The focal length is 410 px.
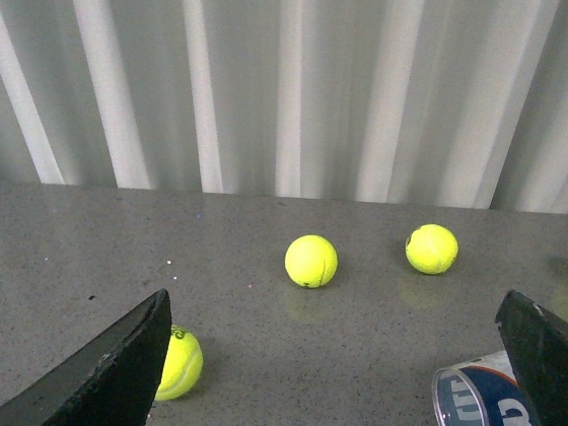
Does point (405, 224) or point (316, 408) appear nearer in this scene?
point (316, 408)

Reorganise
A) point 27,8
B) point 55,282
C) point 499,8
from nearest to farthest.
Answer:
point 55,282, point 499,8, point 27,8

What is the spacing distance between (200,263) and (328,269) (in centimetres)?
18.3

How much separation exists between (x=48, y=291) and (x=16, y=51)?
0.381m

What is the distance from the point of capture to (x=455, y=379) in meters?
0.323

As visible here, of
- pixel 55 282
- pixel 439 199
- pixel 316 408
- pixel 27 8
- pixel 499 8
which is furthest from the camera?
pixel 439 199

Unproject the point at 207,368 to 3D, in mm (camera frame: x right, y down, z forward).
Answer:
(-79, 162, 417)

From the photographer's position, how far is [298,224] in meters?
0.671

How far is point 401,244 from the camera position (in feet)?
2.064

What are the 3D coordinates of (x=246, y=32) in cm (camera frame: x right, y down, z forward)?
(-5.6, -27.6, 62.6)

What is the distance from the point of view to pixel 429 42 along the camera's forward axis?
606 mm

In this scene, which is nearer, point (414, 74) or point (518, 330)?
point (518, 330)

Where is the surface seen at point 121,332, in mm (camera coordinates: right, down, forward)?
(-33, 24, 81)

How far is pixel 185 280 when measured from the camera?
1.763 feet

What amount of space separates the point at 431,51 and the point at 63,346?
2.075 ft

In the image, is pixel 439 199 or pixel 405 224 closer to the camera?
pixel 405 224

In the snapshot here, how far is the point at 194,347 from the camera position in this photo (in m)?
0.385

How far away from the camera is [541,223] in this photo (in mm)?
702

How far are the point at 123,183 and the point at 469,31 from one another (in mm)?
641

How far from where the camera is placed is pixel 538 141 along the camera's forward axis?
68.1cm

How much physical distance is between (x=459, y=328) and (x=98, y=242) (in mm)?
513

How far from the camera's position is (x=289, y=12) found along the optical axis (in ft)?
1.931

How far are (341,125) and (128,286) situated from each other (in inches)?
16.70
